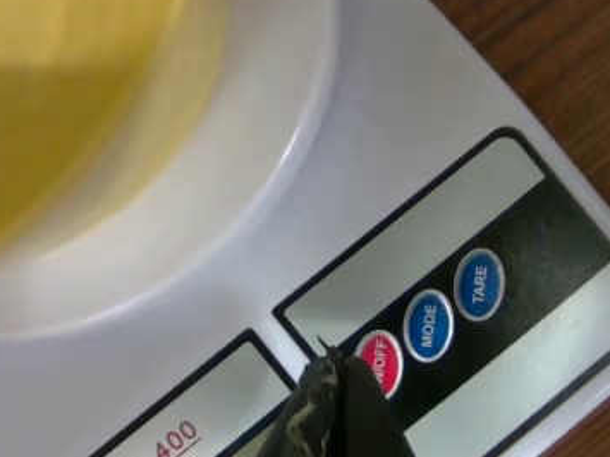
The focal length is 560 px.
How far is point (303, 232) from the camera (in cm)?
12.5
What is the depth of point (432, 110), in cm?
12.8
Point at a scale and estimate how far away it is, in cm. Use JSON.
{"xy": [414, 239], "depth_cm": 12.5}
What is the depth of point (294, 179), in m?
0.126
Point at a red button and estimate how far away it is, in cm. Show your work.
Pixel: (380, 353)
Edge pixels: (368, 334), (399, 379)
Size in pixels = sqrt((399 - 368)^2 + (379 - 334)^2) = 55 px
Actual size: about 1.2 cm
Distance = focal length * actual size / size in pixels = 560 * 1.2 / 55 = 12.2 cm
